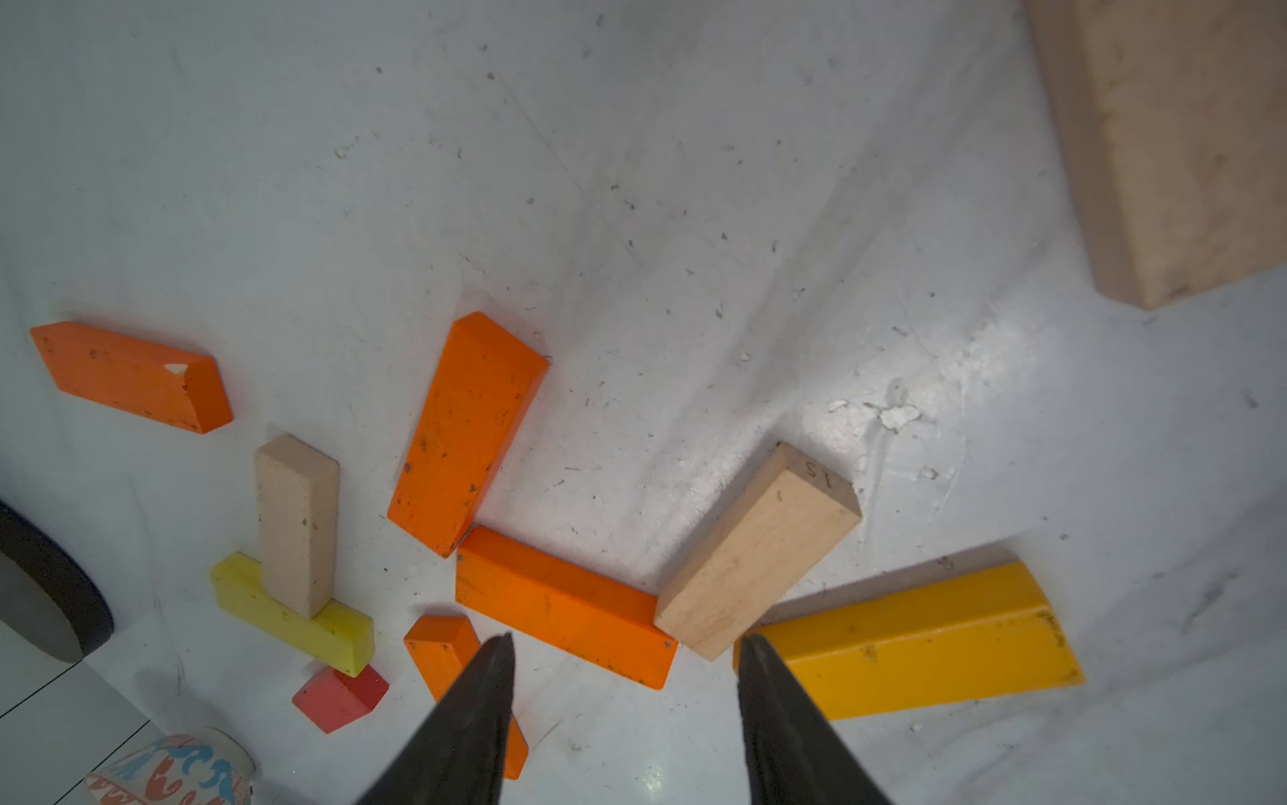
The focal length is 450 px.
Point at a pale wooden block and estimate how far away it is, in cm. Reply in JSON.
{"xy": [793, 515], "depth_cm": 12.4}
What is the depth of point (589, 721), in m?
0.21
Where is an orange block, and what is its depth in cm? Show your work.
Location: (154, 381)
Edge pixels: (123, 409), (140, 340)
Span in the image = √((140 − 123)² + (409 − 340)²) = 71 px
Actual span ≈ 3.2 cm
Distance from the camera = focal length × actual span ÷ span in the image = 450 × 3.2 ÷ 71 = 20.3 cm
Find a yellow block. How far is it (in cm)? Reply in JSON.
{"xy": [967, 638], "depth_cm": 12.2}
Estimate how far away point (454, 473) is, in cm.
15.7
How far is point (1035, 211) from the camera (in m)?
0.10
